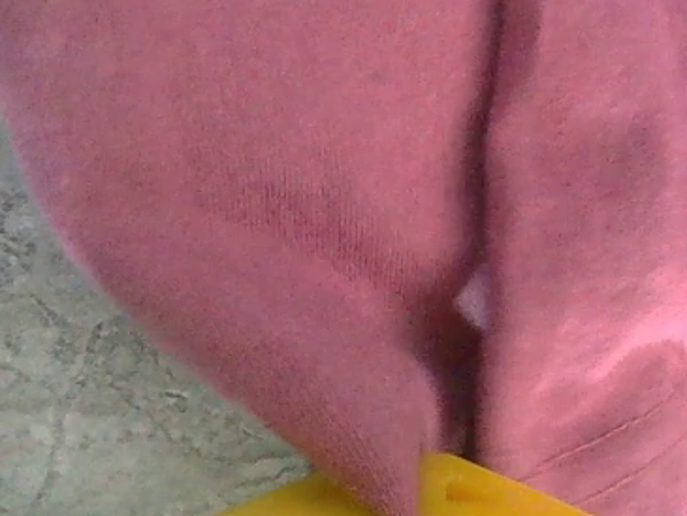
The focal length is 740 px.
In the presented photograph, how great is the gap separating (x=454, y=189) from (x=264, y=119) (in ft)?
0.097

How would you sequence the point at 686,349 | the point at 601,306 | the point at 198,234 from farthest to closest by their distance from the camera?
the point at 686,349 → the point at 601,306 → the point at 198,234

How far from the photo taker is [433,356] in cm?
10.6

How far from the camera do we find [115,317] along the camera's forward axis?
8.4 centimetres

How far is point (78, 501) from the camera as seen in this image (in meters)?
0.087

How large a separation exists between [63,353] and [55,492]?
0.64 inches

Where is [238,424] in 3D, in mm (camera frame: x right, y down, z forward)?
(-13, 21, 94)

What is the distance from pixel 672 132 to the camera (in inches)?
4.41

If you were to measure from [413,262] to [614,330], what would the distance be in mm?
37

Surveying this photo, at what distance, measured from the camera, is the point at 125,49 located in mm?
81

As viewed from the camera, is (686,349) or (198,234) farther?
(686,349)

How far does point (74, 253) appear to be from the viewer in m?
0.080

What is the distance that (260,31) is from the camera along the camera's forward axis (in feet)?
0.285

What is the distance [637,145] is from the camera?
108 millimetres

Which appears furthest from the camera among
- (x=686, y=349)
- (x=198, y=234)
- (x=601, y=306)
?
(x=686, y=349)

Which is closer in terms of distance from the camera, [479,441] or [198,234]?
[198,234]

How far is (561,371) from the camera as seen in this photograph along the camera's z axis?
0.112 meters

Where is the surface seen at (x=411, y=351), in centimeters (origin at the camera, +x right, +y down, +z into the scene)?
(1.0, 1.3, 10.3)

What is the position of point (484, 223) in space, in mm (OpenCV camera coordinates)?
(21, -5, 106)

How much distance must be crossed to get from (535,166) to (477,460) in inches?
1.77

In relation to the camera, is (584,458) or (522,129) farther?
(584,458)
